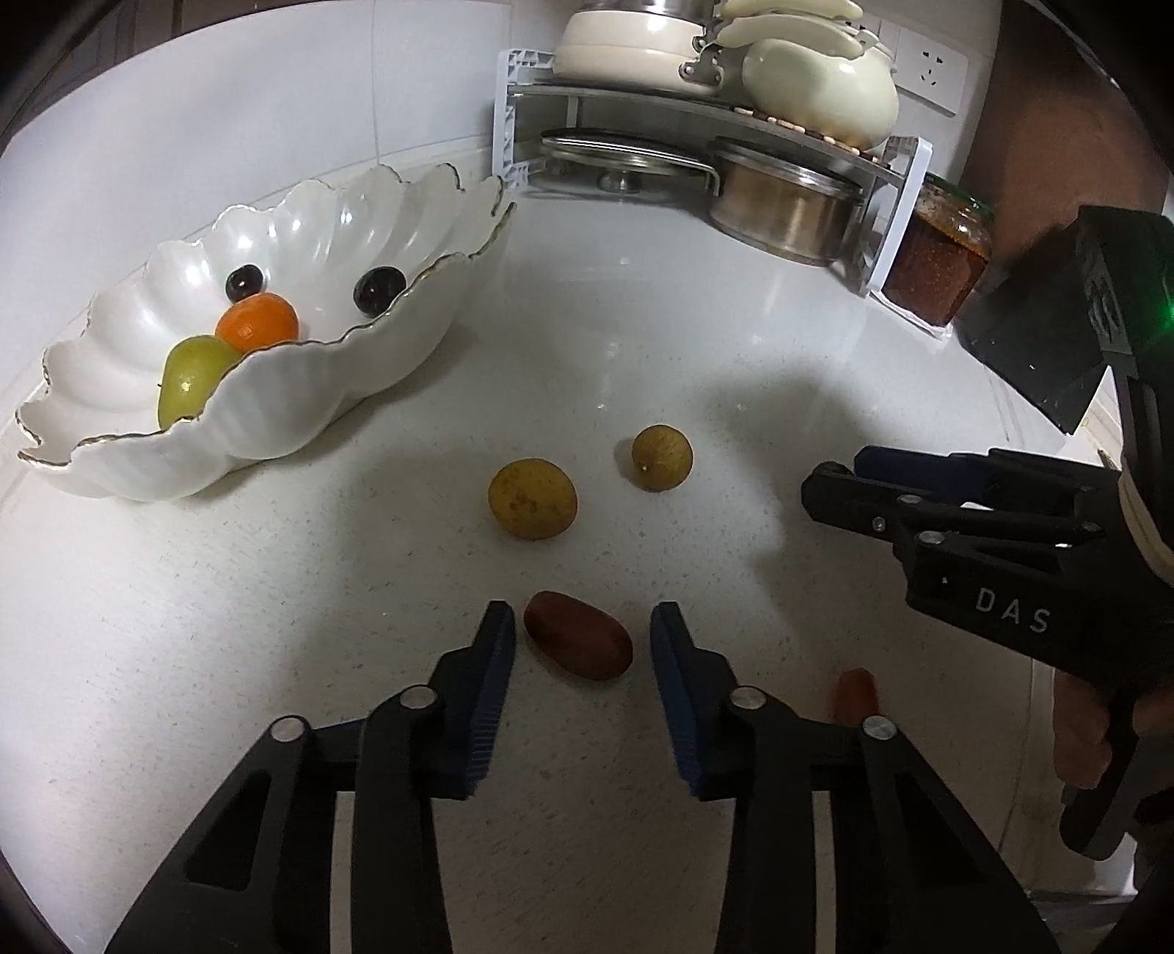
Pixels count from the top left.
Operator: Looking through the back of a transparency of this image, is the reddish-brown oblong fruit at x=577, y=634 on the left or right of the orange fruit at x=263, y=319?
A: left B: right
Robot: A
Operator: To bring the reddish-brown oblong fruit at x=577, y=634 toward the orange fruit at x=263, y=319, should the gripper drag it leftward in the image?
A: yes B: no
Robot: A
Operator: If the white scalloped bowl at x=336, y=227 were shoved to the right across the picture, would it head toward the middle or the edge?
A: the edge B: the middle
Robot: B
